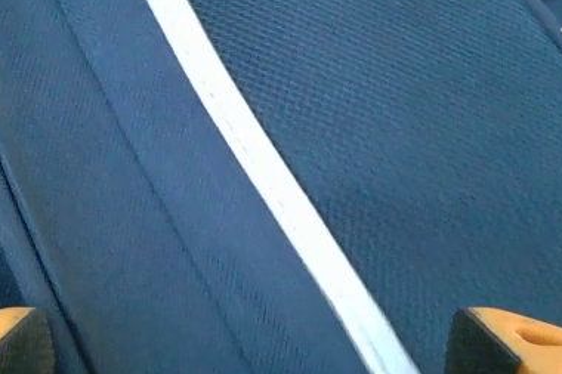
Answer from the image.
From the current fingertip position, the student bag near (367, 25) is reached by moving 3 cm right, 3 cm up and 8 cm forward.
